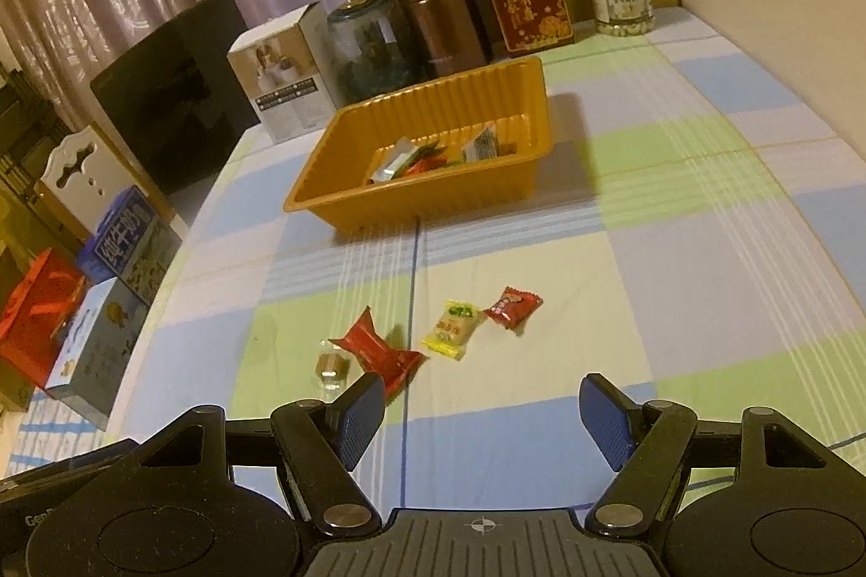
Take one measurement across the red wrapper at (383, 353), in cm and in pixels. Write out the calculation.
Real size ≈ 5.8 cm
Edges: (353, 325), (408, 378)
Size in pixels = √((408 − 353)² + (378 − 325)²) = 76 px
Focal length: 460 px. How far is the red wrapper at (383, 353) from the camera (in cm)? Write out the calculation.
Depth = focal length × real size ÷ size in pixels = 460 × 5.8 ÷ 76 = 35.1 cm
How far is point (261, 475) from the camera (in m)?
0.287
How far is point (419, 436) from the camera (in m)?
0.306
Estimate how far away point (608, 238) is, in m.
0.378
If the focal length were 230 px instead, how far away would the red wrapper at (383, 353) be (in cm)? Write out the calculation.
Depth = focal length × real size ÷ size in pixels = 230 × 5.8 ÷ 76 = 17.6 cm
